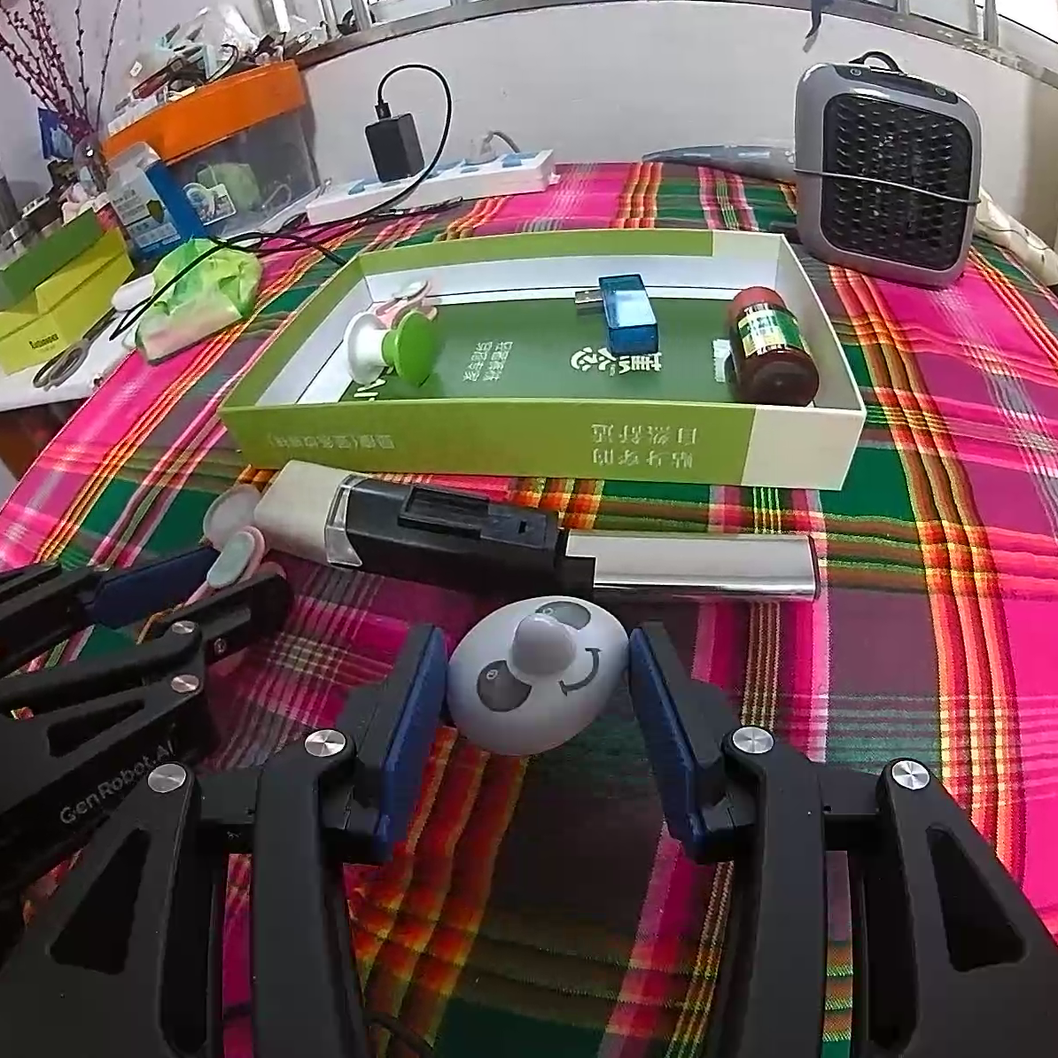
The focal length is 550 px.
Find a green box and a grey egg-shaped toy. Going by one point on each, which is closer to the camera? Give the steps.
Green box: pixel (562, 408), depth ≈ 16.4 cm
Grey egg-shaped toy: pixel (537, 667), depth ≈ 11.0 cm
Depths: 11.0 < 16.4
Closer: grey egg-shaped toy
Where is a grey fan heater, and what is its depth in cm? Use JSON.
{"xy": [887, 143], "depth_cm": 20.1}
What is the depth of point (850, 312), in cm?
24.1
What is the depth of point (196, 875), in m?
0.05
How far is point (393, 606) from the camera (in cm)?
16.6
